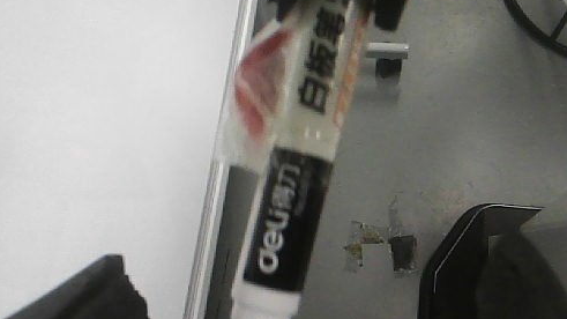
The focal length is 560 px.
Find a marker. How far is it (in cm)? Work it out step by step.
Position in the image: (329, 16)
Endpoints: (256, 190), (323, 205)
Size in pixels = √((323 - 256)² + (205 - 190)²) = 69 px
True size ≈ 1.5 cm
Depth = focal length × true size / size in pixels = 560 × 1.5 / 69 = 12.2 cm
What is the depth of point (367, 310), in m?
1.068
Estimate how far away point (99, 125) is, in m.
0.362
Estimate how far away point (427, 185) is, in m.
1.141
